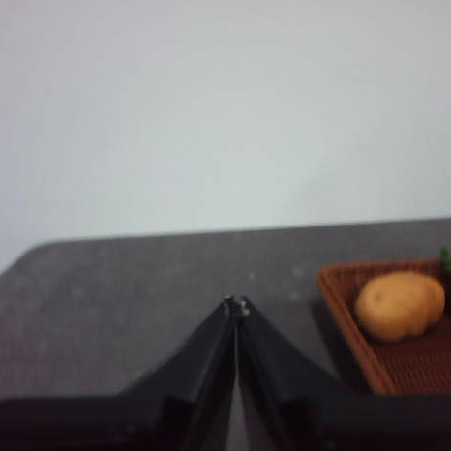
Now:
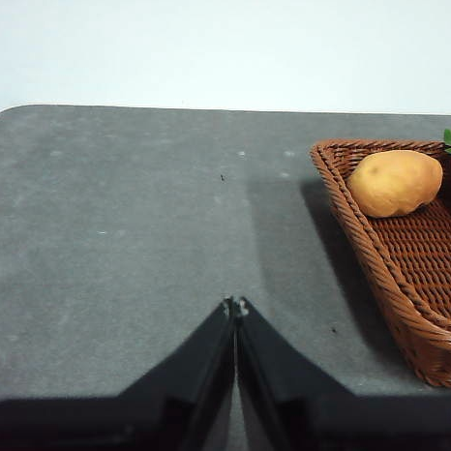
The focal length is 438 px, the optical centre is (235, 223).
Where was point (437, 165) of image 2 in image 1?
[438, 286]
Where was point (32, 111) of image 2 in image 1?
[55, 249]
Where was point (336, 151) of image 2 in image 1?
[340, 276]
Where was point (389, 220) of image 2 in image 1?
[399, 343]
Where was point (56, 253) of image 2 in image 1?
hidden
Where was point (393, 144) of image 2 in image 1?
[393, 264]
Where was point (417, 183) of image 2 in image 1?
[420, 306]
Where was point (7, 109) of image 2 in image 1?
[31, 249]
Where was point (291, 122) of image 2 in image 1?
[296, 239]
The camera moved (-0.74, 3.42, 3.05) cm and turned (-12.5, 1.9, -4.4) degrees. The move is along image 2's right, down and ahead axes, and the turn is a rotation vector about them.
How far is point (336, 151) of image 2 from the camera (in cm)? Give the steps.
Match in image 1: (340, 276)
Lens distortion: small
Without the rotation = (340, 276) rotated by (12.5, -1.9, 4.4) degrees = (324, 187)
Parallax in y = 187 - 151 = 36 px
Pixels from centre = 187 - 223 = -36 px
Depth = (focal length * move down - pixels from centre * move ahead) / parallax = (438 * 3.42 - (-36) * 3.05) / 36 = (1497.96 - (-109.8)) / 36 = 1607.76 / 36 = 44.7 cm
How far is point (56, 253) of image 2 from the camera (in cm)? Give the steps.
Match in image 1: hidden, so can't triangulate
Depth by eye ~ 36.9 cm
